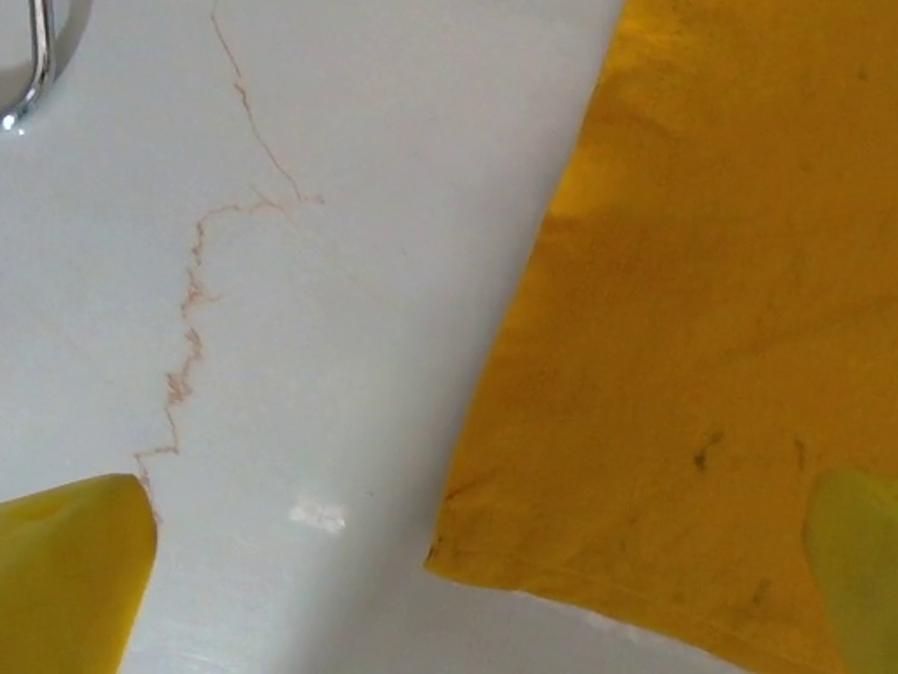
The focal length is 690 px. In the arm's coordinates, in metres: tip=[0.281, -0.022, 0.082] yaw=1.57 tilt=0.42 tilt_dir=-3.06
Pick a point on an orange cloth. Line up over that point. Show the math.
Orange cloth: at (773, 290)
Spot straight below the gripper: (486, 395)
Error right in the picture ≈ 0.065 m
Error up in the picture ≈ 0.024 m
Picture right, in the arm's axes = (cos(yaw), sin(yaw)) = (cos(1.57), sin(1.57)) = (0.001, 1.000)
Picture up, in the arm's axes = (-sin(yaw), cos(yaw)) = (-1.000, 0.001)
Move = error right × picture right + error up × picture up = 0.065 × (0.001, 1.000) + 0.024 × (-1.000, 0.001) = (-0.024, 0.065) m
Target = tip + move = (0.281, -0.022) + (-0.024, 0.065) = (0.257, 0.043) m
Distance to move = √((-0.024)² + 0.065²) = 0.069 m
Lined up already (within 0.02 m)? 0.069 ≥ 0.02, so no
